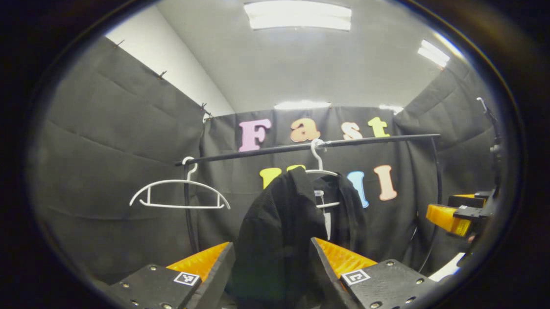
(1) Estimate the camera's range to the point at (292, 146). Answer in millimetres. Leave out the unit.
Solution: 472
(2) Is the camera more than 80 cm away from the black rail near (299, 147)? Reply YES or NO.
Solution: NO.
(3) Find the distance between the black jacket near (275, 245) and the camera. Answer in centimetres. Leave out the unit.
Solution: 25.3
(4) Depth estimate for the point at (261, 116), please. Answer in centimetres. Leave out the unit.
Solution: 150.9
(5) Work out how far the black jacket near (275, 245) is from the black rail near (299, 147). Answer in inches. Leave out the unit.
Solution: 12.5
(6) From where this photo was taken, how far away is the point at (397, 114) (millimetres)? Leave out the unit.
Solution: 1114
